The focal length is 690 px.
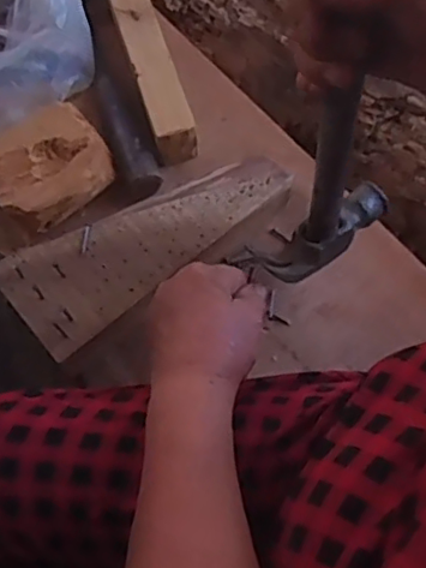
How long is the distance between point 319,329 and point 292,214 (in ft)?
0.341

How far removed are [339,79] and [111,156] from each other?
0.931ft

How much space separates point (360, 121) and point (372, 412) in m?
0.355

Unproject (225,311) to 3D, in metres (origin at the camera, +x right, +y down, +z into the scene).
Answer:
(0.007, 0.016, 0.408)

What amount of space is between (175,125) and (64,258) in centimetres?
14.9

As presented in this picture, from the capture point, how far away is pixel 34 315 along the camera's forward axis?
52.3 centimetres

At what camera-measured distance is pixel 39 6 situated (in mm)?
614

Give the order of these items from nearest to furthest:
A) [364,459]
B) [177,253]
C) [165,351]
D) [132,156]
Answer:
[364,459] → [165,351] → [177,253] → [132,156]

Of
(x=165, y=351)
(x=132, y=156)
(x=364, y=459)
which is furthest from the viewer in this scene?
(x=132, y=156)

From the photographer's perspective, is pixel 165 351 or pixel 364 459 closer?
pixel 364 459

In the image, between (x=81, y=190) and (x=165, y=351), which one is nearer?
(x=165, y=351)

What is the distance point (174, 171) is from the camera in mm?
625

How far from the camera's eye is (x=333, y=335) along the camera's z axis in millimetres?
561

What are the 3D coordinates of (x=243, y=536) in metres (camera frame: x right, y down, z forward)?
(0.014, 0.117, 0.322)

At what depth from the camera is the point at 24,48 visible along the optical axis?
2.072 ft

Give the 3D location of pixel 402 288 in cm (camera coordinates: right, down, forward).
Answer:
(15.1, 0.4, 56.8)

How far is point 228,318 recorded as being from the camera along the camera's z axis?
40.6 centimetres

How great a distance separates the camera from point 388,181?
24.32 inches

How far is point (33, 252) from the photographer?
55.0 centimetres

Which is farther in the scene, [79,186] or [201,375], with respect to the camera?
[79,186]

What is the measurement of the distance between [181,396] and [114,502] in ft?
0.244

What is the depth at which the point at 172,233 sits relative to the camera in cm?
54.8

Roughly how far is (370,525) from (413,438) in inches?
1.84
